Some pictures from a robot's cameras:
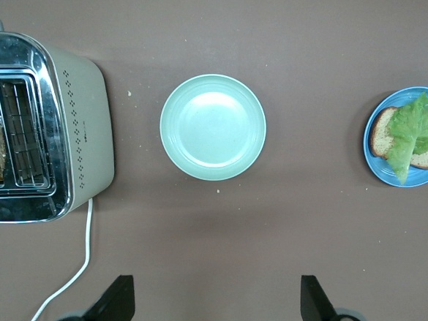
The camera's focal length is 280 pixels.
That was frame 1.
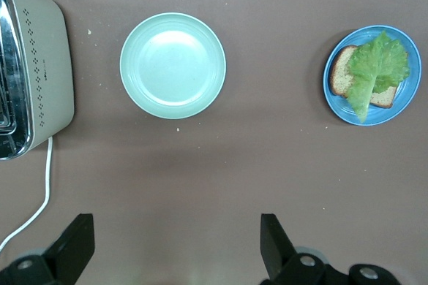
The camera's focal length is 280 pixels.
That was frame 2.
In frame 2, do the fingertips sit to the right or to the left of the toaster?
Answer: right
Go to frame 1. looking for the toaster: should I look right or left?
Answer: left
